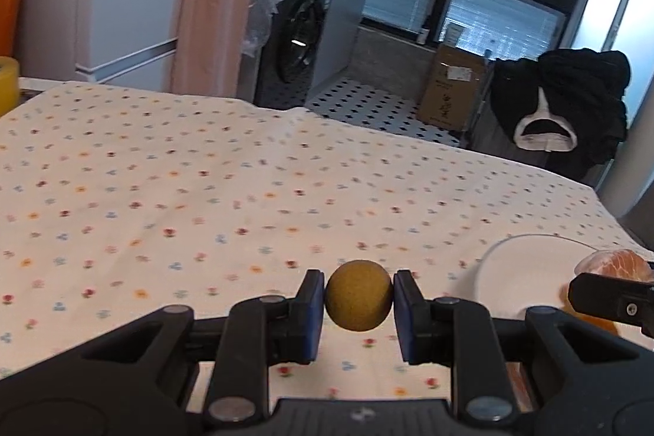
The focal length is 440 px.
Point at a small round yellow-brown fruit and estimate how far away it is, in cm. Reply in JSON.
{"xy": [357, 305], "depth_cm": 13.8}
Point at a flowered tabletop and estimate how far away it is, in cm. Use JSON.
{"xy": [189, 196], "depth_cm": 32.1}
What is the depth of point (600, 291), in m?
0.163
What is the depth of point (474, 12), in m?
2.593
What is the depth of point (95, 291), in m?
0.222
